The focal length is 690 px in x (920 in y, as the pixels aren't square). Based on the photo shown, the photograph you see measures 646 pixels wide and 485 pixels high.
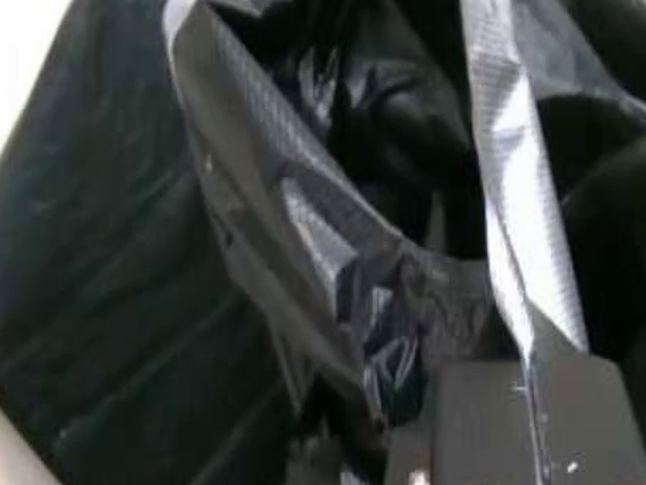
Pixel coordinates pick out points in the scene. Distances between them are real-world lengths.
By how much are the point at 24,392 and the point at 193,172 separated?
83 mm

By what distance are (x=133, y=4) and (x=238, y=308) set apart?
89 millimetres

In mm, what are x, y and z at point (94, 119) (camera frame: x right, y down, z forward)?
(-80, -32, 270)

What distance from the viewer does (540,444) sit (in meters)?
0.110

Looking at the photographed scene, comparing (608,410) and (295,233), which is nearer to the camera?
(608,410)

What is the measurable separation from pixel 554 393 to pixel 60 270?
197 mm

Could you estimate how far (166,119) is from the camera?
27.1 centimetres

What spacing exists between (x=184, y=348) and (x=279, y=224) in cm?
8.4

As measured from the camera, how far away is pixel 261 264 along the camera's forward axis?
0.219 metres

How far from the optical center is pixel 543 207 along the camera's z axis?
0.457 feet

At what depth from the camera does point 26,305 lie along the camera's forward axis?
0.264 meters

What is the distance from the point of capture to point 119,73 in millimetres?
271

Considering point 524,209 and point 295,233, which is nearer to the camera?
point 524,209

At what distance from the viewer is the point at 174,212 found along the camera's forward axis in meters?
0.270

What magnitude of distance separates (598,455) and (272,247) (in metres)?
0.123

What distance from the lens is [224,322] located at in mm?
273

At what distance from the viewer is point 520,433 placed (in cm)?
11.3

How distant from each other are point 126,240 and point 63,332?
3.3cm

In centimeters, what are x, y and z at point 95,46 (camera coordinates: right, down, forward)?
(-7.9, -5.2, 27.1)

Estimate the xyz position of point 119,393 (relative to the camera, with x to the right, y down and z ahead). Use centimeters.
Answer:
(-7.3, 4.2, 26.7)
